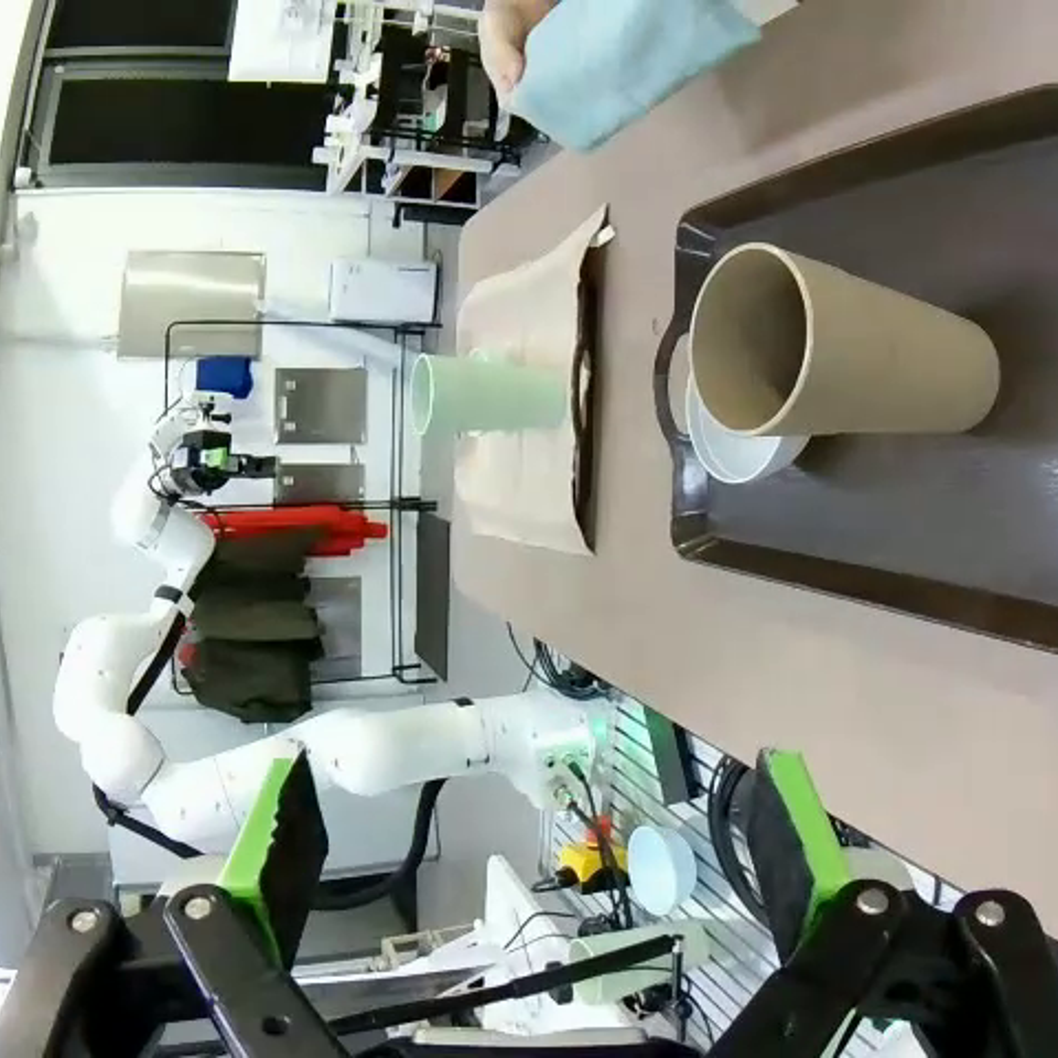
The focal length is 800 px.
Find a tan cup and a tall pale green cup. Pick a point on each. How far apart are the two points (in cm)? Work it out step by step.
Tan cup: at (893, 351), depth ≈ 32.3 cm
Tall pale green cup: at (477, 391), depth ≈ 82.3 cm
Difference across the image ≈ 22.6 cm
Depth difference = 82.3 - 32.3 = 50.0 cm
Distance = √(difference across the image² + depth difference²) = √(22.6² + 50.0²) = 54.9 cm
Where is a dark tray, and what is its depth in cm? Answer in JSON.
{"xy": [977, 210], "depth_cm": 37.3}
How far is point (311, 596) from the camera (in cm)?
437.3
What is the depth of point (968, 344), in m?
0.356
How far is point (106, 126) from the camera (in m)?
3.522
